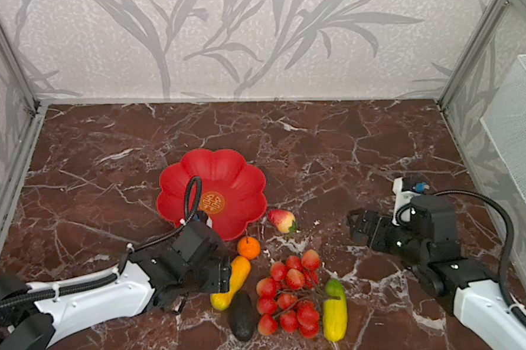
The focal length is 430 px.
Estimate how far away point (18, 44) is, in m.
1.116
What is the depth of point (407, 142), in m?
1.157
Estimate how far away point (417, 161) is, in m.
1.114
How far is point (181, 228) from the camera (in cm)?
69.8
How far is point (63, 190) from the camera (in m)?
1.051
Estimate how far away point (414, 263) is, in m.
0.700
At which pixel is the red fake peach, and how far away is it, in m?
(285, 221), 0.949 m
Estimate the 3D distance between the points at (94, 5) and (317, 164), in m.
0.675
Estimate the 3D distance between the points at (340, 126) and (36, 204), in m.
0.802
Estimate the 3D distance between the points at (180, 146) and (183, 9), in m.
0.346
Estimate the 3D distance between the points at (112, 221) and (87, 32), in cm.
48.0
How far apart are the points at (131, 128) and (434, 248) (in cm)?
80.0
